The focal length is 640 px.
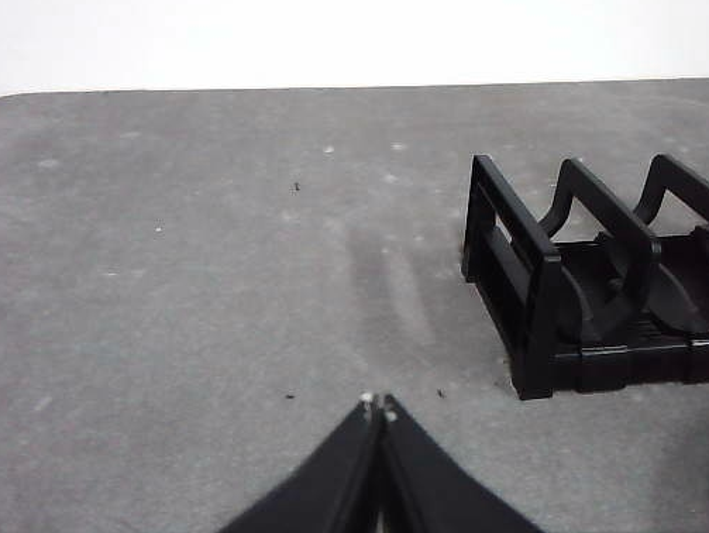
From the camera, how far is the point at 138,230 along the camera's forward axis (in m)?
0.46

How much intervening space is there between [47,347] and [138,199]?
0.19 meters

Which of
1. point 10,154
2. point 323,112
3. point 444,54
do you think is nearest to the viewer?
point 10,154

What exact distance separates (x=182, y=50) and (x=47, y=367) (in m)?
0.52

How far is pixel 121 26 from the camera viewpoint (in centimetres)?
73.1

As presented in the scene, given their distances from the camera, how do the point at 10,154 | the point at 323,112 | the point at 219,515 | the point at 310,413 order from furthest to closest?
the point at 323,112 > the point at 10,154 > the point at 310,413 > the point at 219,515

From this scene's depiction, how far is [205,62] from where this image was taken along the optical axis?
0.76m

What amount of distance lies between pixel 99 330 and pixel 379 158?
305 millimetres

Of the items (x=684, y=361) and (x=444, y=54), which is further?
(x=444, y=54)

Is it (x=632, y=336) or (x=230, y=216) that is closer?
(x=632, y=336)

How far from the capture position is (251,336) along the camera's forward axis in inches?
13.75

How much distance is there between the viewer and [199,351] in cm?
33.8

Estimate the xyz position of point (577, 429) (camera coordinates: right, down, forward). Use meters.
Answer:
(0.102, 0.074, 0.287)

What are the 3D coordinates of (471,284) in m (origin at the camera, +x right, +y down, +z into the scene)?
(0.073, 0.011, 0.394)

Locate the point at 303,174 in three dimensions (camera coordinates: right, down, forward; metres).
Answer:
(-0.043, -0.078, 0.545)

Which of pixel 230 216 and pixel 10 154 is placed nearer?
pixel 230 216

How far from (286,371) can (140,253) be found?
16.2cm

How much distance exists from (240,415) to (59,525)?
3.27 inches

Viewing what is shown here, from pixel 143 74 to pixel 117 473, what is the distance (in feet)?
1.95

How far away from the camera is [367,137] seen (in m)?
0.62

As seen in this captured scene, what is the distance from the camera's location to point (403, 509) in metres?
0.09

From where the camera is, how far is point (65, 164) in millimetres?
566

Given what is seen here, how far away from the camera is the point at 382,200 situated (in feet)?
1.64
